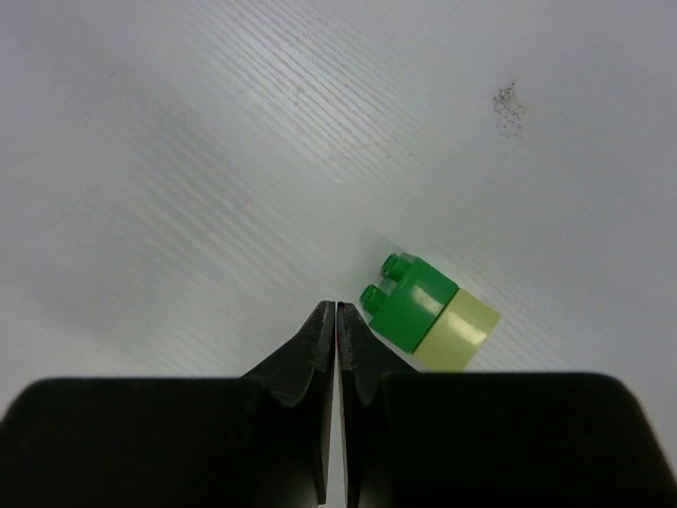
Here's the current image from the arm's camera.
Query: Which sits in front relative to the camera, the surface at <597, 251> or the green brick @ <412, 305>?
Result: the green brick @ <412, 305>
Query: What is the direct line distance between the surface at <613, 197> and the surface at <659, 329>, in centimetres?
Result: approximately 6.4 centimetres
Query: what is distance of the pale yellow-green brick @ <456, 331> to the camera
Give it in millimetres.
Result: approximately 152 millimetres
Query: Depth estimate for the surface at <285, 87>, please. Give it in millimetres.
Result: approximately 175 millimetres
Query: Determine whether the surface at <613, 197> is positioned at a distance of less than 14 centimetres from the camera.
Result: nope
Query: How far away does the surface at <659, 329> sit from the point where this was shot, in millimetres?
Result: approximately 186 millimetres
